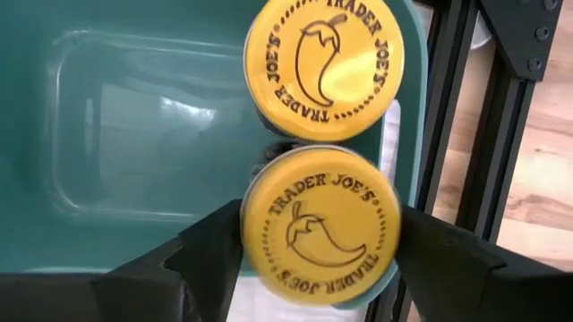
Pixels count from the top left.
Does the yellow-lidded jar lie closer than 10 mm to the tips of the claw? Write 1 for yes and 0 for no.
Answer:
0
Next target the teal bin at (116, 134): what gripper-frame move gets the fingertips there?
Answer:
Go 119 mm to the left, 9 mm up and 76 mm forward.
